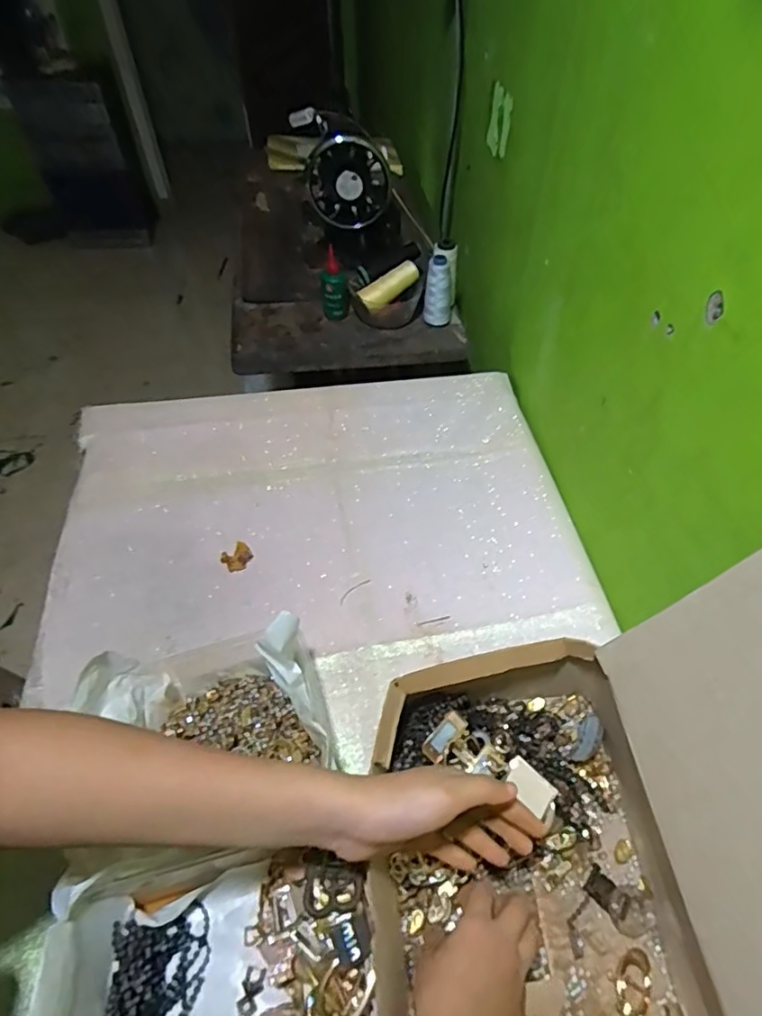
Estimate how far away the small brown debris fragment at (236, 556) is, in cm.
65.1
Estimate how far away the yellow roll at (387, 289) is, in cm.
94.0
